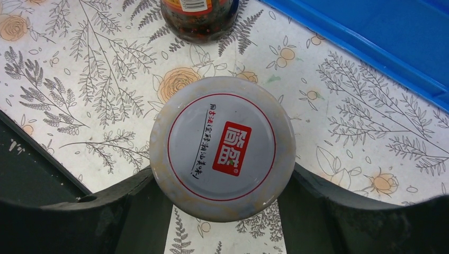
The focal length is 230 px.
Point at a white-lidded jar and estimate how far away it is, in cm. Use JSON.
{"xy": [223, 146], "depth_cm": 9.2}
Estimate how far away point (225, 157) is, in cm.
9.1
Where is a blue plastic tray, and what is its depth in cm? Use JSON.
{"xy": [392, 31], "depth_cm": 16.3}
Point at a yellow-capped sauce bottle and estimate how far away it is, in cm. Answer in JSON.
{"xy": [200, 19], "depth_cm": 17.4}
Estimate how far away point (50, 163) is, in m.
0.190
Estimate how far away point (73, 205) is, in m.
0.069
